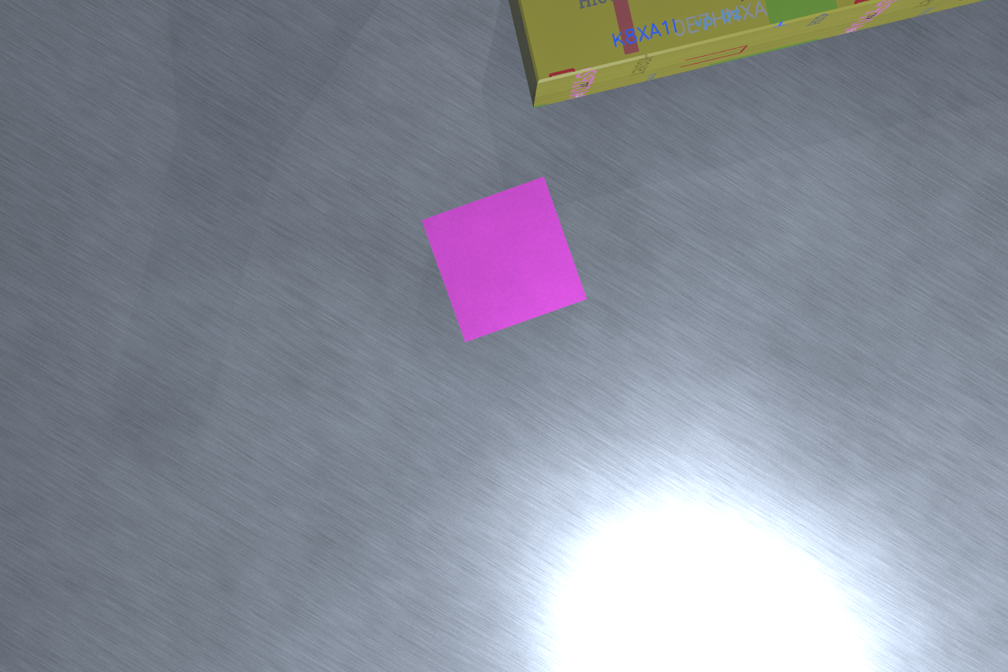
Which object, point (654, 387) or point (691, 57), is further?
point (654, 387)

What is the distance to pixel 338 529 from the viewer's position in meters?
0.29

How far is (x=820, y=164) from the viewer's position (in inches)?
11.35

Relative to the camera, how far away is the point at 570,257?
0.25m

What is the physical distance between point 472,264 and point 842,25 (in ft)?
0.52

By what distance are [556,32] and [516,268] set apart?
7.9 cm

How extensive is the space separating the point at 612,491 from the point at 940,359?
13.3cm

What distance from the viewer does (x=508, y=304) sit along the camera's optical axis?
249 millimetres

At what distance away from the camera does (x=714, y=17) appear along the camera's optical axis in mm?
253

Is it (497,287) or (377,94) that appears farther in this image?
(377,94)

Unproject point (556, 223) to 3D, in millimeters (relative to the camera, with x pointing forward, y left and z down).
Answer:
(248, -17, -36)

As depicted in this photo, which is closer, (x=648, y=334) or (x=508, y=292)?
(x=508, y=292)

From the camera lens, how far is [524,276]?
0.815 feet

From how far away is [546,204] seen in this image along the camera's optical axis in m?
0.25

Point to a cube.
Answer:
[504,259]

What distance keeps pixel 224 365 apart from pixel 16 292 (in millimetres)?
82

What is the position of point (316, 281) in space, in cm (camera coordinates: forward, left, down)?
(29.0, 7.0, -2.1)

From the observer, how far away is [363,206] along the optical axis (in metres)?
0.29
